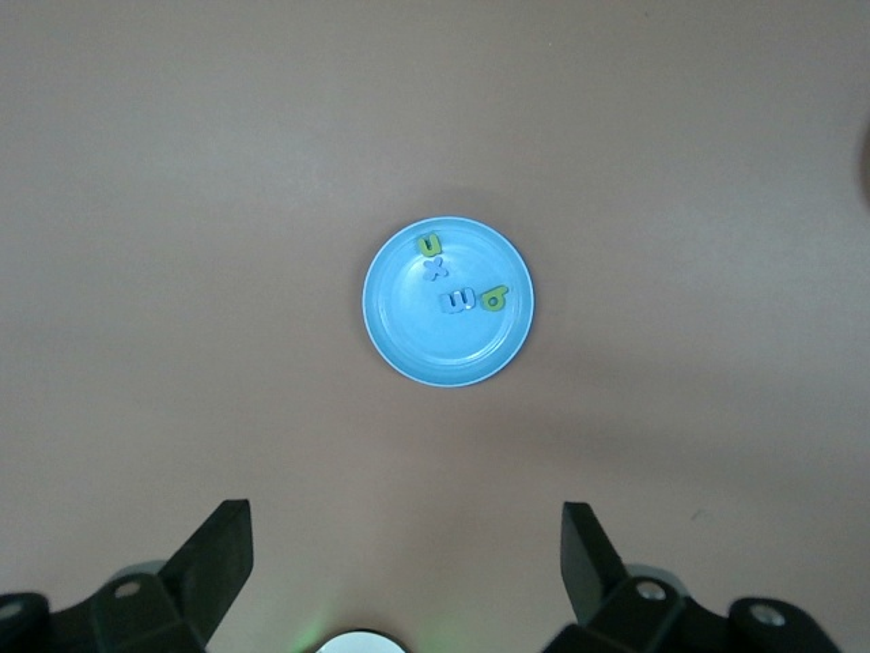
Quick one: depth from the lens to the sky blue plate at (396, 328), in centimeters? 63.9 cm
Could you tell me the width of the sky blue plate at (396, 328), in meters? 0.202 m
